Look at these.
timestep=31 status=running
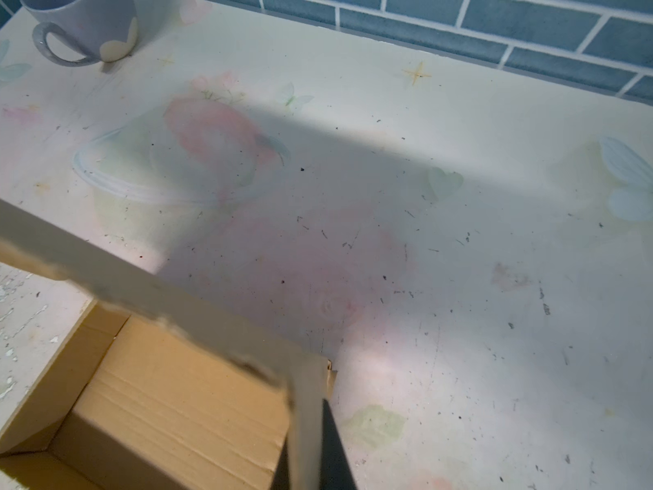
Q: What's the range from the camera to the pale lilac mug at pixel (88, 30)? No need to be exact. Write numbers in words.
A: Thirty-three centimetres
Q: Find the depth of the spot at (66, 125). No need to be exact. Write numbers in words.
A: Thirty-five centimetres
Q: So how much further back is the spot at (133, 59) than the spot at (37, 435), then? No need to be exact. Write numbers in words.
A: Nineteen centimetres
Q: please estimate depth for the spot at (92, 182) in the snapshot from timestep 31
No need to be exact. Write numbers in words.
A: Thirty-two centimetres
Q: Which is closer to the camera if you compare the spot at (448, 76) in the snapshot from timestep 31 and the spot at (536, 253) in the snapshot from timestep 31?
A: The spot at (536, 253) in the snapshot from timestep 31
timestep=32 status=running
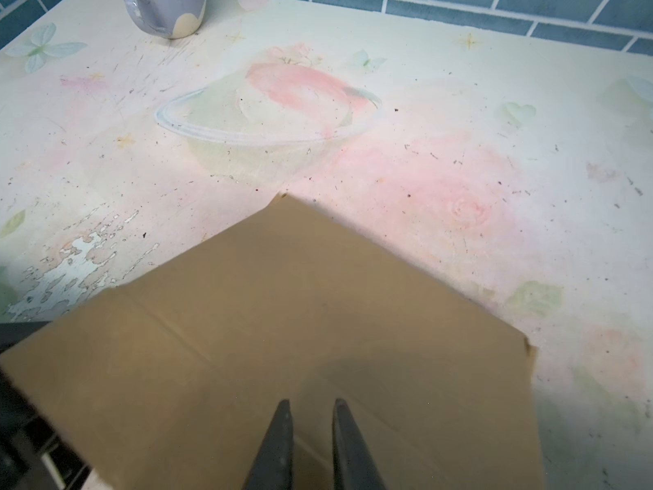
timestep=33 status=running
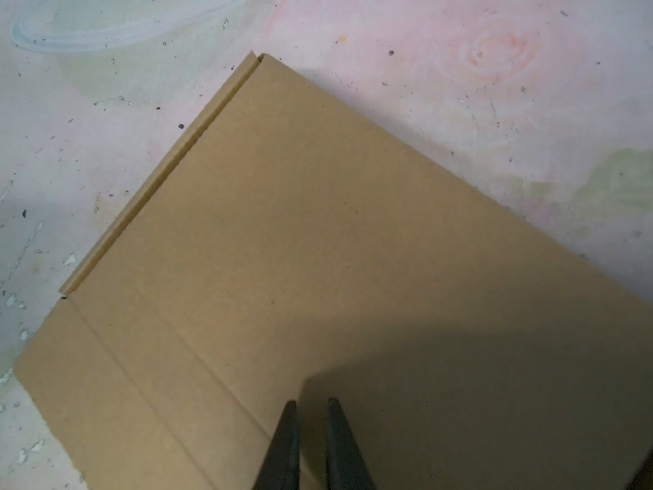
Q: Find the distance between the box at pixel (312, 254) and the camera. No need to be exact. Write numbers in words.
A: Eleven centimetres
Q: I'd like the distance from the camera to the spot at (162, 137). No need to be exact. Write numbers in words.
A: Eighteen centimetres
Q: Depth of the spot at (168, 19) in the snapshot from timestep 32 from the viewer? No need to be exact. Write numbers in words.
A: Thirty-seven centimetres
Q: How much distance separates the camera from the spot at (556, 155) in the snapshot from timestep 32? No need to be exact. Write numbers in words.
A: Thirty-two centimetres
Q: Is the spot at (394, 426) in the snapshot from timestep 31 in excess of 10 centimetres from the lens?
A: Yes
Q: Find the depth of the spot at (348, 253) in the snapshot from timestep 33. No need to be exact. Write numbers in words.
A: Eleven centimetres
